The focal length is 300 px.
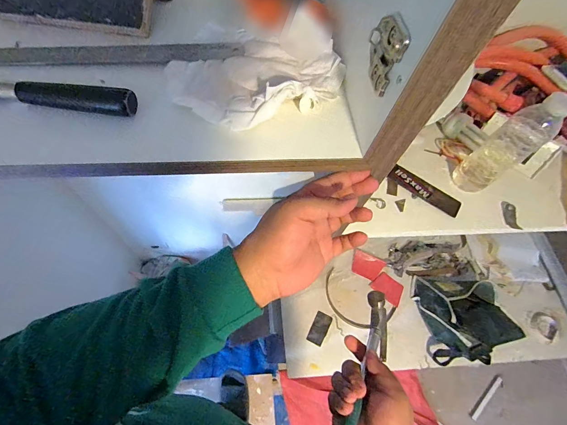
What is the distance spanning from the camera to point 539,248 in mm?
1208

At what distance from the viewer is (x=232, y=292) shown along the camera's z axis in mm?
256

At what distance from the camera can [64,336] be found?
236mm

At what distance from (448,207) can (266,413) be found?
1.075 metres

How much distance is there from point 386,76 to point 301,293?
0.886 metres

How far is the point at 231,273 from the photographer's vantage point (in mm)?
258

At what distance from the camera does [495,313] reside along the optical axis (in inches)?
37.91

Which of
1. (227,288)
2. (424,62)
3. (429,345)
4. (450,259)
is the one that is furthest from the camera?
(450,259)

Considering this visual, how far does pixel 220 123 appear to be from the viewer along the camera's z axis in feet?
0.938

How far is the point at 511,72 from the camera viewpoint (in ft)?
2.064

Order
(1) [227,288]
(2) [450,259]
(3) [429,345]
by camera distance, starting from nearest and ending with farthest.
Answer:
(1) [227,288], (3) [429,345], (2) [450,259]

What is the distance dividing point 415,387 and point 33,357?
6.170ft

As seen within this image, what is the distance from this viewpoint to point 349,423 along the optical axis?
1.103ft

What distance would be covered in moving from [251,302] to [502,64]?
2.308ft

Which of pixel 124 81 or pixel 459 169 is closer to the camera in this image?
pixel 124 81

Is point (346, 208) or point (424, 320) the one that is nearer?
point (346, 208)

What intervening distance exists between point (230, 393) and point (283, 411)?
0.549m

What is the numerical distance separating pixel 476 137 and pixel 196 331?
574 millimetres

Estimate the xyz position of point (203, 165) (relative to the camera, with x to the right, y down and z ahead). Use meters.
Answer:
(-0.077, -0.045, 0.280)

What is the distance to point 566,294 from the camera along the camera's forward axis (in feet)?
3.741

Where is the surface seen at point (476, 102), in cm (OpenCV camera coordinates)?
(38.5, -22.2, 63.1)

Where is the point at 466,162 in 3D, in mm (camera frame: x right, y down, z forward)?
(303, -85, 526)
